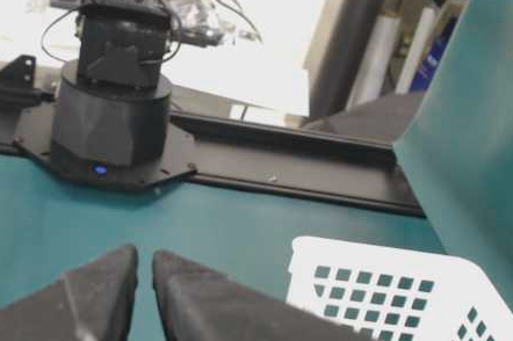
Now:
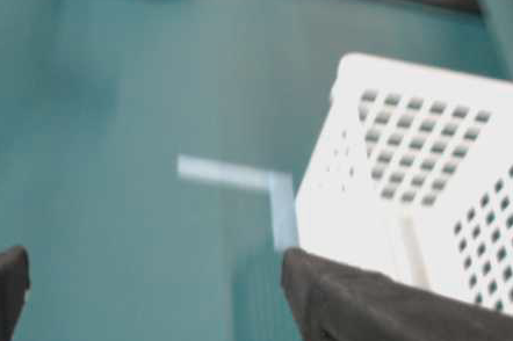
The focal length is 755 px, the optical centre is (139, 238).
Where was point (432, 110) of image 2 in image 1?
[380, 284]
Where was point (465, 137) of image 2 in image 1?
[414, 307]
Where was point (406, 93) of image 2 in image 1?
[355, 268]
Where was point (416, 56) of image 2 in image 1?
hidden
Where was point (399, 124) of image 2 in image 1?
[353, 298]
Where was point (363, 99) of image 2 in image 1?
[317, 276]
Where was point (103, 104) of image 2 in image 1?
hidden
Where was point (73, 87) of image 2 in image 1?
hidden
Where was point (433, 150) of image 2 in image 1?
[387, 322]
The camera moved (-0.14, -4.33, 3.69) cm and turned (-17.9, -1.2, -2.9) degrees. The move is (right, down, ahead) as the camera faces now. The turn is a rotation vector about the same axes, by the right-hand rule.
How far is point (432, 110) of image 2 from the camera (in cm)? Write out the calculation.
Match in image 1: (380, 284)
Lens distortion: small
With the camera's turn undone = (380, 284) rotated by (17.9, 1.2, 2.9) degrees = (408, 57)
Disparity in y = 57 - 110 = -53 px
Pixels from centre = 57 - 238 = -181 px
Depth = (focal length * move down - pixels from centre * move ahead) / disparity = (755 * (-4.33) - (-181) * 3.69) / (-53) = (-3269.15 - (-667.89)) / (-53) = -2601.26 / (-53) = 49.1 cm
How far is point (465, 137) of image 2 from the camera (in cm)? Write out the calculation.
Match in image 1: (414, 307)
Lens distortion: small
With the camera's turn undone = (414, 307) rotated by (17.9, 1.2, 2.9) degrees = (439, 83)
Disparity in y = 83 - 137 = -54 px
Pixels from centre = 83 - 238 = -155 px
Depth = (focal length * move down - pixels from centre * move ahead) / disparity = (755 * (-4.33) - (-155) * 3.69) / (-54) = (-3269.15 - (-571.95)) / (-54) = -2697.2 / (-54) = 49.9 cm
